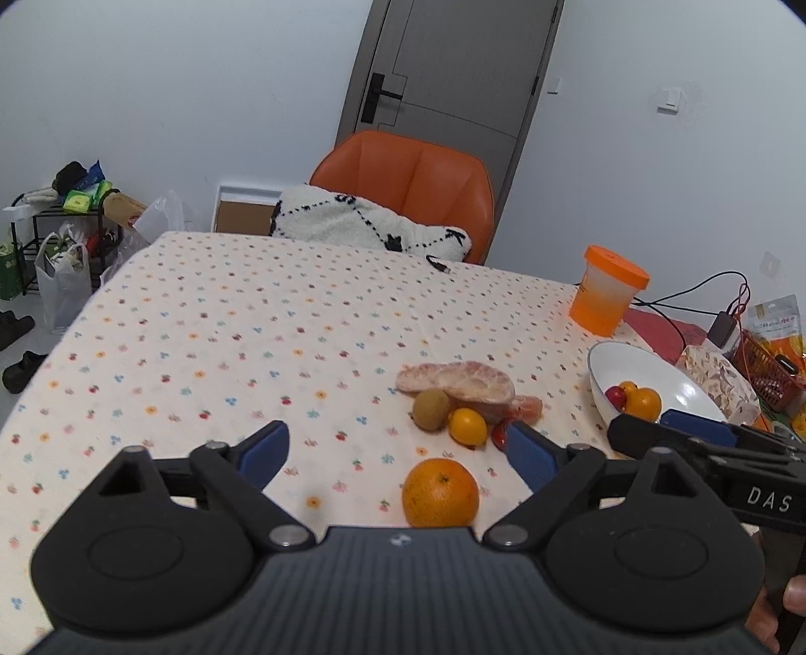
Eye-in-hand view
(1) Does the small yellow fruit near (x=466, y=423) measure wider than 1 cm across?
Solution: yes
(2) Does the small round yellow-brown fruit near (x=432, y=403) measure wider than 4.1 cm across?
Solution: no
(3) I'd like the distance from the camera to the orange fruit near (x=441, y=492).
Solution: about 17.3 cm
